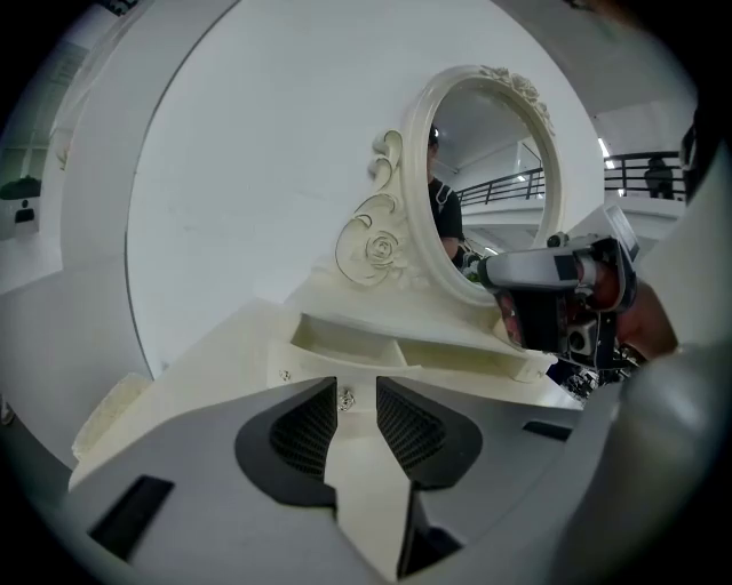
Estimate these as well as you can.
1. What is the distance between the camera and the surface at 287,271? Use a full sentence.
From the viewpoint of this photo, the surface at 287,271 is 35.6 centimeters away.
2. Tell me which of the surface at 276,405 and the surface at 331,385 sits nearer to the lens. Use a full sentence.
Of the surface at 331,385 and the surface at 276,405, the one nearer the lens is the surface at 276,405.
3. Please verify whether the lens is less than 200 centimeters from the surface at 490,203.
No
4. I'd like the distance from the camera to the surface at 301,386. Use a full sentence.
In camera coordinates, the surface at 301,386 has a depth of 9.3 centimeters.
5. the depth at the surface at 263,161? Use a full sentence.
The distance from the camera to the surface at 263,161 is 28.4 centimeters.
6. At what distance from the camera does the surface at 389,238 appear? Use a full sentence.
As far as I can tell, the surface at 389,238 is 31.2 centimeters from the camera.
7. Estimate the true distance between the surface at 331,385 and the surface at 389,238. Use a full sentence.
The surface at 331,385 and the surface at 389,238 are 27.6 centimeters apart.
